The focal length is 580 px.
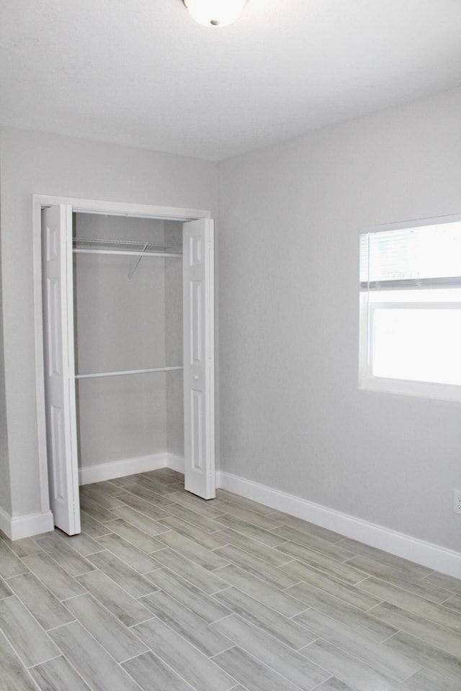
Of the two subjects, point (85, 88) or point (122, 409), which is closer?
point (85, 88)

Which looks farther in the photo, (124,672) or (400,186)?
(400,186)

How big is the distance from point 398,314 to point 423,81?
1.23m

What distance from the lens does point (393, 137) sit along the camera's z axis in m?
3.23

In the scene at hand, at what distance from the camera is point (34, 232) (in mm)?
3617

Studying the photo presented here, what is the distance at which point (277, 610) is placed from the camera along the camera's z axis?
2.77 m

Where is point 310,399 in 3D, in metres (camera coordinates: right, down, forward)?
(0.54, 0.36, 3.85)

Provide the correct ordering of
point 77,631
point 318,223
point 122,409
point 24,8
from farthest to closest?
point 122,409 → point 318,223 → point 77,631 → point 24,8

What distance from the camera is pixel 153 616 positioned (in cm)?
272

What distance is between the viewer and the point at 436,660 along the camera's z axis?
93.2 inches

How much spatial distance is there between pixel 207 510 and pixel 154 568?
93cm

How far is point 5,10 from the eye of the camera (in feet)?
7.01

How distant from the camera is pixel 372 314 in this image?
3475 millimetres

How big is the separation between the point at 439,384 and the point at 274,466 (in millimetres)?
1472

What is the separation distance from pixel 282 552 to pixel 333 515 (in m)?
0.49

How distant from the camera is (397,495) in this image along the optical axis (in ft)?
10.9

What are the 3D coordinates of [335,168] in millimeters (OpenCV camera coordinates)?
(651, -1099, 3590)

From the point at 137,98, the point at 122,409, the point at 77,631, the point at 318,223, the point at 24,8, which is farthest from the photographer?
the point at 122,409

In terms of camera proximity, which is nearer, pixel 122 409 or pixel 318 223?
pixel 318 223

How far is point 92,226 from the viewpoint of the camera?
4.61 metres

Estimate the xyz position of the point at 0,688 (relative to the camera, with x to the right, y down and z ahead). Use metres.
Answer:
(-0.89, 1.32, 2.22)

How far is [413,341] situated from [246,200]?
5.68 ft

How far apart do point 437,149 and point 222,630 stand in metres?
2.60
